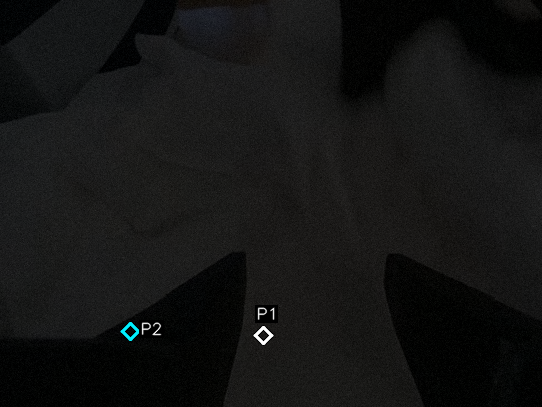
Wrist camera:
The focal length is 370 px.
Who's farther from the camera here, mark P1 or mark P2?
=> mark P1
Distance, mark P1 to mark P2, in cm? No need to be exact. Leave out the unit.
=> 17
